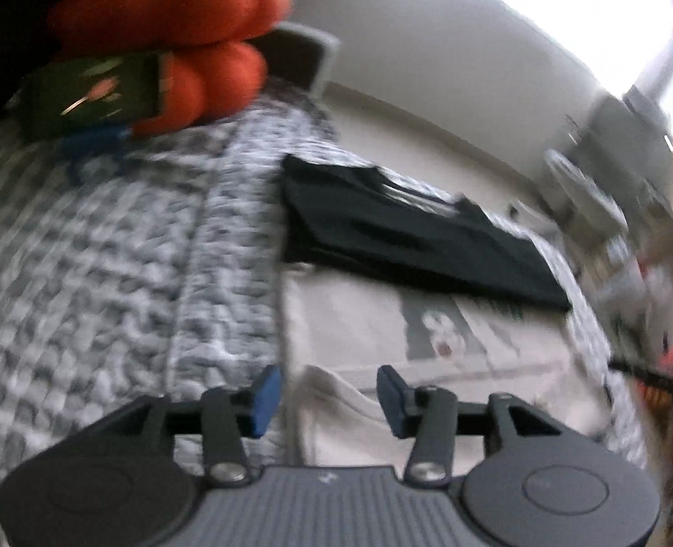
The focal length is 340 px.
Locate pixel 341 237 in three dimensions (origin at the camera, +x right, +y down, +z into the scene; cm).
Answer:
(0.4, -3.1, 29.4)

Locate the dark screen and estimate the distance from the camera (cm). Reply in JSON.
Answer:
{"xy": [90, 95], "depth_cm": 23.4}

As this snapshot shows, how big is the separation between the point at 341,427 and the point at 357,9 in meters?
2.164

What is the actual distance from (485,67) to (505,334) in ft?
6.938

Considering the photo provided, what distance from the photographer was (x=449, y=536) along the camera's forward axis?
0.129 feet

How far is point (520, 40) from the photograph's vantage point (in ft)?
5.060

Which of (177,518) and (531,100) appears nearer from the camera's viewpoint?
(177,518)

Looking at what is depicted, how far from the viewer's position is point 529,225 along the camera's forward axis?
5.303ft

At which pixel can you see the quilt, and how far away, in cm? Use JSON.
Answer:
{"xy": [104, 263], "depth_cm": 23.0}

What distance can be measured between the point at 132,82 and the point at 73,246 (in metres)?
0.174

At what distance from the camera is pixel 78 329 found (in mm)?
189

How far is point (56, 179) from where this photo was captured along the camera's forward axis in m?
0.261

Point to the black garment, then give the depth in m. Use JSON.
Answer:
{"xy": [396, 231], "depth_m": 0.337}

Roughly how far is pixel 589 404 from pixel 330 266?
0.352m

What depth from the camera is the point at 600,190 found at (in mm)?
1275

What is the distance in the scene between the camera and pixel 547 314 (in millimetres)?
377

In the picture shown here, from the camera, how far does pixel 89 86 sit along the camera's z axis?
228 millimetres

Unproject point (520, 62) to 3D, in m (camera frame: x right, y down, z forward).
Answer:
(1.186, -1.377, 1.643)

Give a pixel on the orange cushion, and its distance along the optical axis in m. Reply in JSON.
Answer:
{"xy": [172, 26], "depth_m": 0.283}

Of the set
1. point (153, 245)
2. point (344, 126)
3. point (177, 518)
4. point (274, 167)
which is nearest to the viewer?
point (177, 518)

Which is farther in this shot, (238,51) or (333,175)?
(238,51)
